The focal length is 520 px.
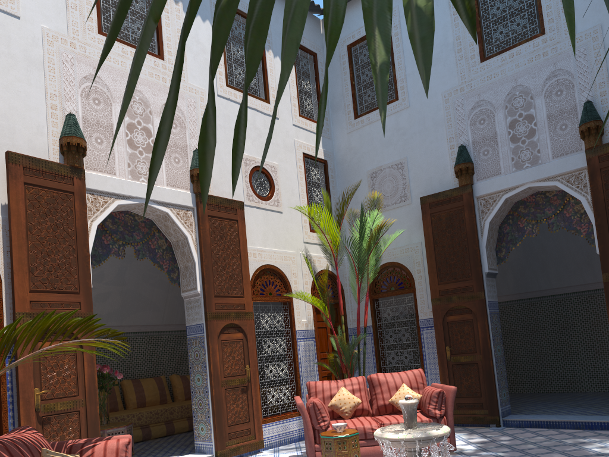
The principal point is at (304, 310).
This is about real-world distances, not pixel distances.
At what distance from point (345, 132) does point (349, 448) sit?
4.30m

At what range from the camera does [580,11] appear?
480 centimetres

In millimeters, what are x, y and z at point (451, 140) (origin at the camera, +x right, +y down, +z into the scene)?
(1593, -1846, 5636)

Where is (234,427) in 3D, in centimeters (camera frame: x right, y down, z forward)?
(-66, 109, 489)

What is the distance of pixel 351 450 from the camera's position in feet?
12.5

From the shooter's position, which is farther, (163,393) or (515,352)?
(515,352)

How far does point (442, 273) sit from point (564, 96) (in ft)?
6.57

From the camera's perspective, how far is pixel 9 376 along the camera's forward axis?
356 centimetres

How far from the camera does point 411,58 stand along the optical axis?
5967 mm

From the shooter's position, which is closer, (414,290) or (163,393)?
(414,290)

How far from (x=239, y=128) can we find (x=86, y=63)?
12.9 ft

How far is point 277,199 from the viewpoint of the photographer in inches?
228

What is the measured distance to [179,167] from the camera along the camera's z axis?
15.9 feet

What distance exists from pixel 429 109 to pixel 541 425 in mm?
3563

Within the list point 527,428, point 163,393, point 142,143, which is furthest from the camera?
point 163,393

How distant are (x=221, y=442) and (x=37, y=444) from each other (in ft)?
6.85

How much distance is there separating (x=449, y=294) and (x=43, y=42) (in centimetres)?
431

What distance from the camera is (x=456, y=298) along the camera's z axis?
5.50 metres

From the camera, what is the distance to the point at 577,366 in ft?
22.7

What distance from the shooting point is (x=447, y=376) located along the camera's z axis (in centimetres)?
555

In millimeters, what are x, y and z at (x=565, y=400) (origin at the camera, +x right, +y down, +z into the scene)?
(3114, 1073, 6221)

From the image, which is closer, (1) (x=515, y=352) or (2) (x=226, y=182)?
(2) (x=226, y=182)

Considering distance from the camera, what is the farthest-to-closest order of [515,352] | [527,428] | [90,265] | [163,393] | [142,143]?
[515,352] > [163,393] > [527,428] > [142,143] > [90,265]
